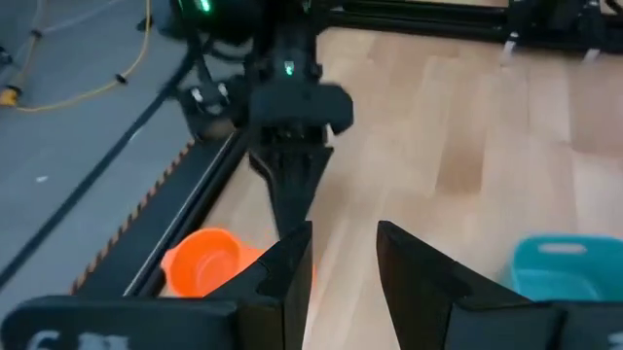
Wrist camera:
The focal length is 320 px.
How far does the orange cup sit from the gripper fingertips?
It measures 10.2 in.
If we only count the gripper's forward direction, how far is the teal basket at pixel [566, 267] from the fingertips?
Approx. 5.6 in.
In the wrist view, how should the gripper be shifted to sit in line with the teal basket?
Shift it 8.6 in right and 4.6 in down.
